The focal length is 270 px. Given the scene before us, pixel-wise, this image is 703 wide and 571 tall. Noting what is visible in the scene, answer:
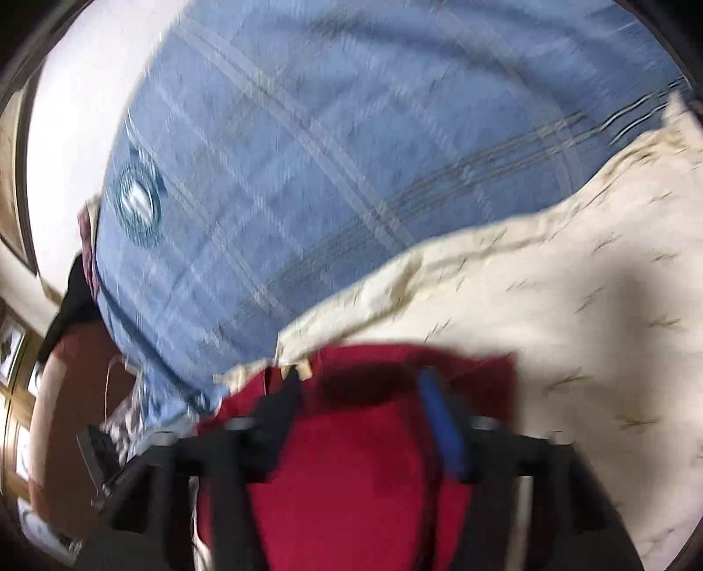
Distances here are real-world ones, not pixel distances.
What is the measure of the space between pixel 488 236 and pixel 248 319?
0.905 feet

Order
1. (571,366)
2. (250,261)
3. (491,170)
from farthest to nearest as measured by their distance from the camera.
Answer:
(250,261), (491,170), (571,366)

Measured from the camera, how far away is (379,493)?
12.9 cm

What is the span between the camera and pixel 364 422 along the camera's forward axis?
17.2 cm

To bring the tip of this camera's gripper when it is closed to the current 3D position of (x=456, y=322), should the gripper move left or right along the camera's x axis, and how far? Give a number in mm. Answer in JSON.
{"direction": "right", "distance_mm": 63}

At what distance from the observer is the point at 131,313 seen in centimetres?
43.2

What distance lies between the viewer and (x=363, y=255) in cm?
22.6

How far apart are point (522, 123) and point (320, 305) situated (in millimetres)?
240

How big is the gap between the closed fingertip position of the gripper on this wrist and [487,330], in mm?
80

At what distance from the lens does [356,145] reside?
0.172 metres

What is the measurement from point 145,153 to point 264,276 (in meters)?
0.226

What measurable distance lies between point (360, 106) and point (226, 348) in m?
0.358

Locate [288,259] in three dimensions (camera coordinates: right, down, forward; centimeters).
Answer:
(-6.4, -3.7, 24.8)

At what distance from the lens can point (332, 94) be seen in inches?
5.96

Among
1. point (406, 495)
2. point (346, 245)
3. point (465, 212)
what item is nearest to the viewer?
point (406, 495)

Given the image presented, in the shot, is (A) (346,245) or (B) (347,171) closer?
(B) (347,171)

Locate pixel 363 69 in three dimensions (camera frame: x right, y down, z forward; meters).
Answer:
(0.005, -0.155, 0.134)

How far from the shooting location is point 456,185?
6.74 inches

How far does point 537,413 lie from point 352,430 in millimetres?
122

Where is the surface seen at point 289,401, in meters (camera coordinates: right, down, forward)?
(-0.024, 0.037, 0.091)

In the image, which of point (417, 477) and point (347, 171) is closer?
point (417, 477)

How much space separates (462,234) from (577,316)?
10.3cm

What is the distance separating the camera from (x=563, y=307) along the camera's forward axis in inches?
4.37

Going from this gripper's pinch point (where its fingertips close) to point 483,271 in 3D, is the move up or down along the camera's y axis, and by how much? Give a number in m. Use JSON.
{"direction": "up", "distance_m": 0.055}

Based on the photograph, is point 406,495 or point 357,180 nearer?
point 406,495

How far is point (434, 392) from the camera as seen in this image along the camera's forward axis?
3.76 inches

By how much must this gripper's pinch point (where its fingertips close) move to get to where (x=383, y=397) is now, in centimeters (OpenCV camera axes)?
(1.7, 3.0, 4.4)
